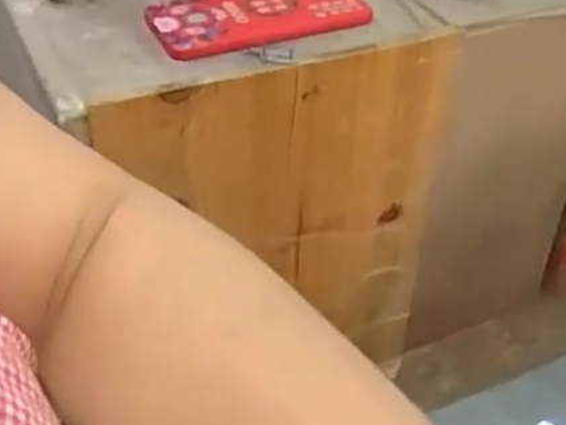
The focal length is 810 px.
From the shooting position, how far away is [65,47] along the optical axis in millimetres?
562

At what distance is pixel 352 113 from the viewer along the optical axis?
1.956ft

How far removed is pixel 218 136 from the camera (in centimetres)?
55.0

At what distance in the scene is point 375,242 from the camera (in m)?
0.687

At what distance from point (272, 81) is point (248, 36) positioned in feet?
0.206

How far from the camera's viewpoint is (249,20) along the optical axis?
597mm

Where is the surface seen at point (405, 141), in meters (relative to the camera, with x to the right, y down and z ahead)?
(0.095, -0.057, 0.641)

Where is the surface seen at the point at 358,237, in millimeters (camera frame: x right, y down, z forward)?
(60, 18, 672)

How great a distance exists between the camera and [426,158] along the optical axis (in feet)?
2.172

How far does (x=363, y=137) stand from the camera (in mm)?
616

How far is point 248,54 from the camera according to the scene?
1.854ft

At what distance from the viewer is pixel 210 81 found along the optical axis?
525 mm

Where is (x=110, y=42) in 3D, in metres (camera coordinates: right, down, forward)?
(-0.125, -0.124, 0.573)

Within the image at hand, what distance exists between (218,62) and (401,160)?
0.590 feet
